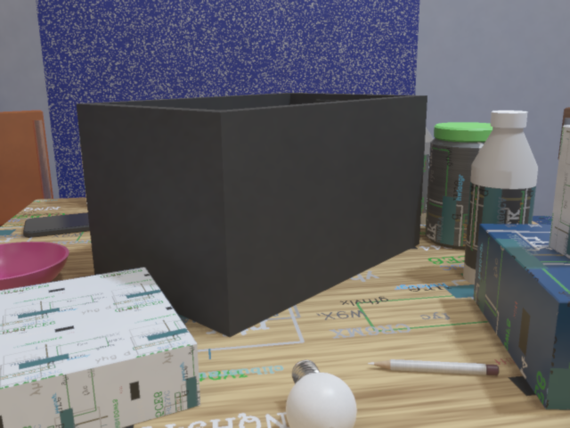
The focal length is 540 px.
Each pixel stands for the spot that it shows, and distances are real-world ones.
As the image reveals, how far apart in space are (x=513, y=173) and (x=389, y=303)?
0.512 feet

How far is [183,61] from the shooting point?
1033mm

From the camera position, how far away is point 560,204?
0.377 m

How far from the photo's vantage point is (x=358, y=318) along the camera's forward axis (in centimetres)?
44.1

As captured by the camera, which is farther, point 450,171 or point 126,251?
point 450,171

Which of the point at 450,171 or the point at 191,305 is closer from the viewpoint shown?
the point at 191,305

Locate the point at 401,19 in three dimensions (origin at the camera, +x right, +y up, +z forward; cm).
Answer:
(23.3, 39.0, 107.6)

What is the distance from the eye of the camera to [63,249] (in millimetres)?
532

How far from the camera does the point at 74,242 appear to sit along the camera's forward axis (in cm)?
64.8

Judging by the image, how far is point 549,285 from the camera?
0.324 m

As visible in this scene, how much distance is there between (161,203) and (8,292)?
0.129m

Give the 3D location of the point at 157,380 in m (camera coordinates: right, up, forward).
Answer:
(-0.074, -0.096, 0.310)

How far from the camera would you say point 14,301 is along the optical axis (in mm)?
376

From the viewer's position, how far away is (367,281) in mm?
519

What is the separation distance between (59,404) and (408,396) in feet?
0.668

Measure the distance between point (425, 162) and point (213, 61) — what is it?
529mm

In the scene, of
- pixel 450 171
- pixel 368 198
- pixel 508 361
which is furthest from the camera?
pixel 450 171

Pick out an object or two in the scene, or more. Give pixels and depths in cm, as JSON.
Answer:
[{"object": "bulb", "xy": [319, 399], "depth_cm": 27.6}, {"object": "pen", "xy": [439, 366], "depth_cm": 35.7}, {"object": "bottle", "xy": [500, 182], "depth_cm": 47.2}]
